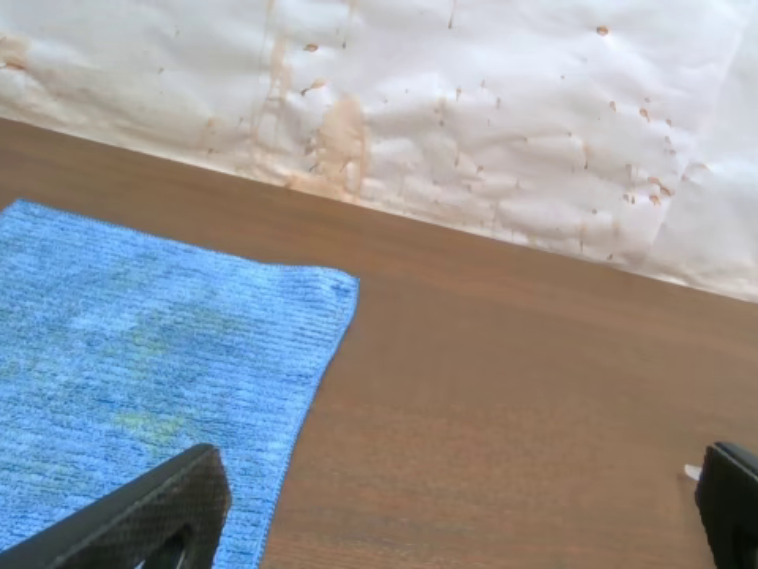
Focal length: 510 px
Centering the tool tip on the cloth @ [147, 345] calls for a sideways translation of 21.4 cm left.
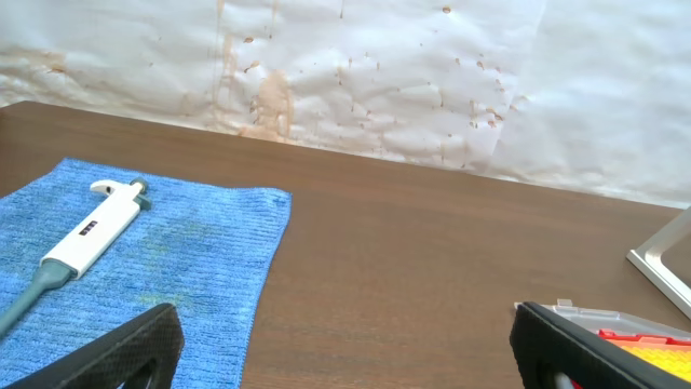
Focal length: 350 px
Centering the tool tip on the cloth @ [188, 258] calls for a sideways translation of 16.0 cm left.
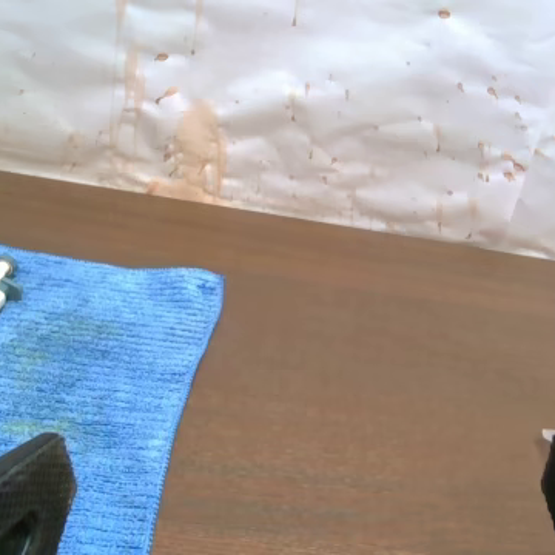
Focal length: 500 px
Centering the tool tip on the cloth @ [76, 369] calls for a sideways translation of 16.3 cm left.
